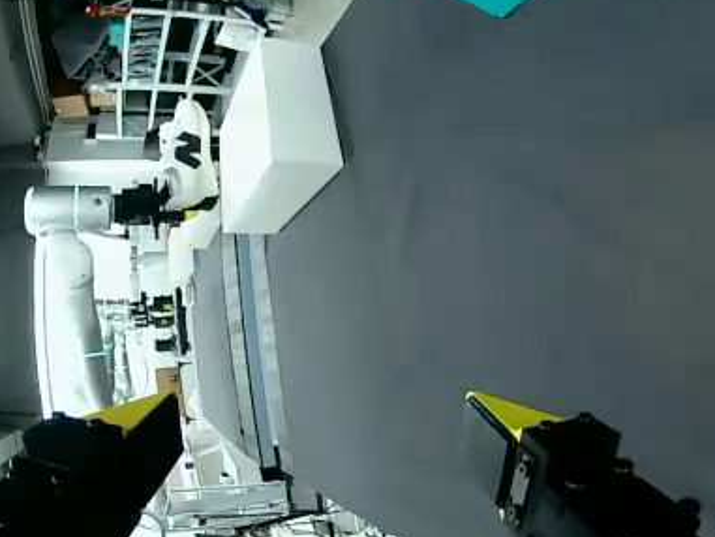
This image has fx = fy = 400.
Now determine: the point at column 15, row 421 or the point at column 580, row 190, which is farther from the camera?
The point at column 15, row 421.

which one closer to camera, the point at column 229, row 25 or the point at column 368, row 361?
The point at column 368, row 361.

So how far away from us is the point at column 119, row 169 in this picture?
4.25 m.

How far is the point at column 443, row 515 away from the point at column 15, row 421?
5.18 m.

